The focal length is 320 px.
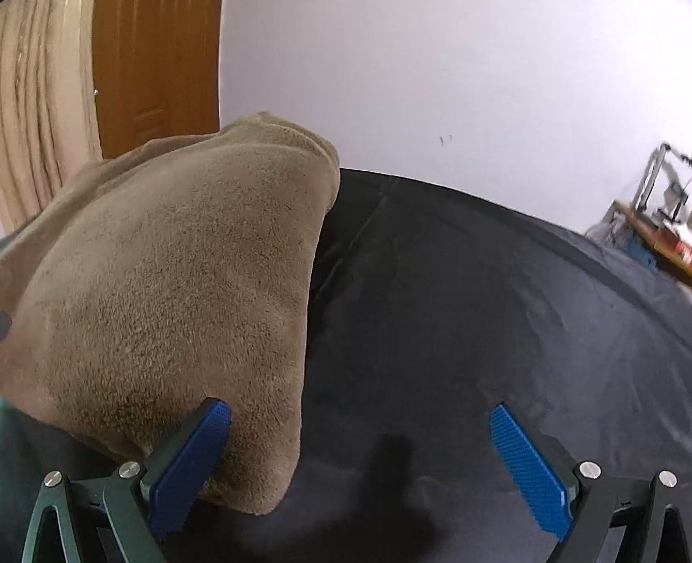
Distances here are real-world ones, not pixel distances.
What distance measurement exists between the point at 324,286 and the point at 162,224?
0.123 m

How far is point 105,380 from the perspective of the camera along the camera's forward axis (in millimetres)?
93

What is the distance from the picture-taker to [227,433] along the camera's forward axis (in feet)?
0.326

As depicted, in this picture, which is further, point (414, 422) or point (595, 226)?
point (595, 226)

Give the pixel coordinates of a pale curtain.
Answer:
(41, 95)

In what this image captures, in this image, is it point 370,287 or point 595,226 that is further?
point 595,226

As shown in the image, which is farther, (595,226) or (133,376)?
(595,226)

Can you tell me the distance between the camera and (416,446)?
0.144 m

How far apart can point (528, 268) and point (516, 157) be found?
1.360 meters

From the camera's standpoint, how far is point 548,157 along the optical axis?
49.07 inches

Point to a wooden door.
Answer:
(159, 43)

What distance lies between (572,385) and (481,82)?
4.788 feet

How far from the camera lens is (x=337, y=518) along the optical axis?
0.371ft

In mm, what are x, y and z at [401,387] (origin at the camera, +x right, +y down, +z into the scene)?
(31, 60, 171)

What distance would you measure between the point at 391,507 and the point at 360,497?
1.6 centimetres

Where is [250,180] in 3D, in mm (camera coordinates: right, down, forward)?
(-54, -58, 171)

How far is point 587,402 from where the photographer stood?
0.164 metres

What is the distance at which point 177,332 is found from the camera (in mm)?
113

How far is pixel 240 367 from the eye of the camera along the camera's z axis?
0.118m
